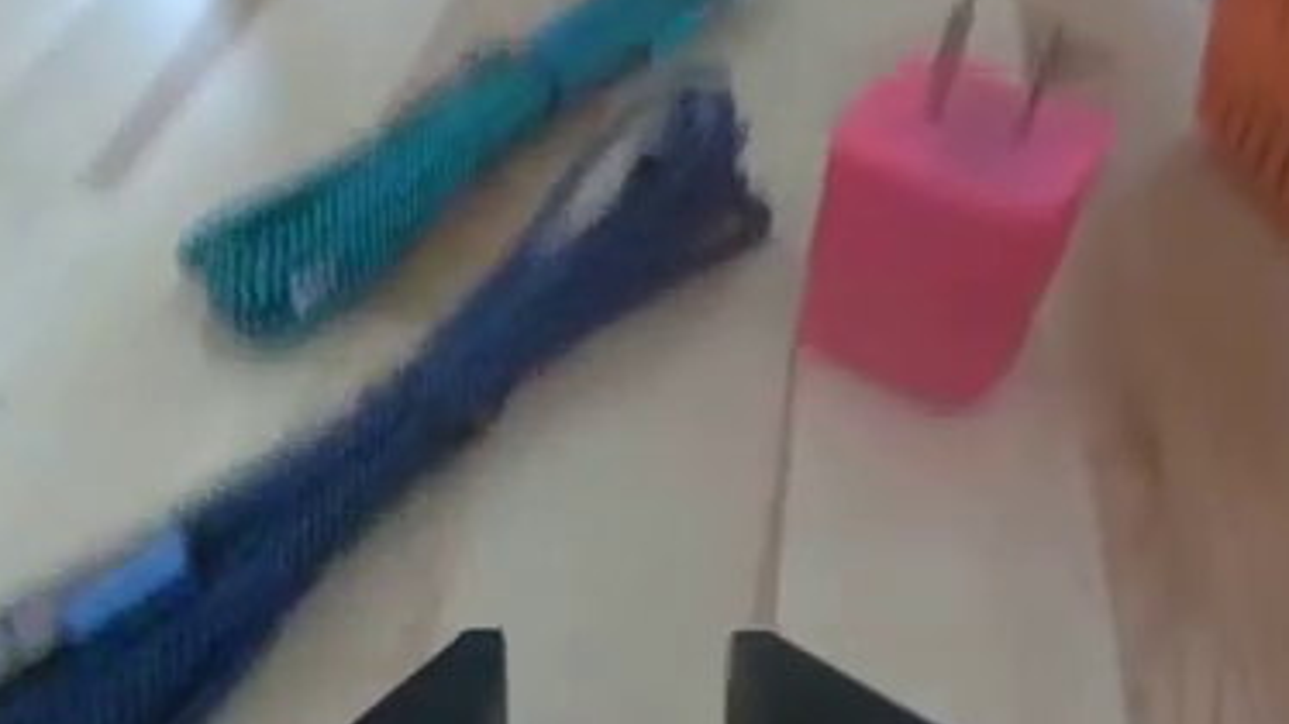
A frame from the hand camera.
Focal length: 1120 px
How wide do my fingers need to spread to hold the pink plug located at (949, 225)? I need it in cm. Somewhere near 3.6 centimeters.
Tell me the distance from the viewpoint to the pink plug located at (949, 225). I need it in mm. Around 158 millimeters.
